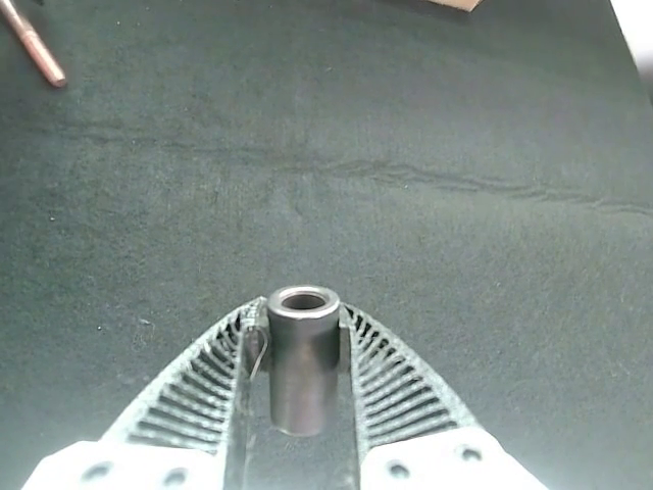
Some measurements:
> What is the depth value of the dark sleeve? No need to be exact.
5 inches
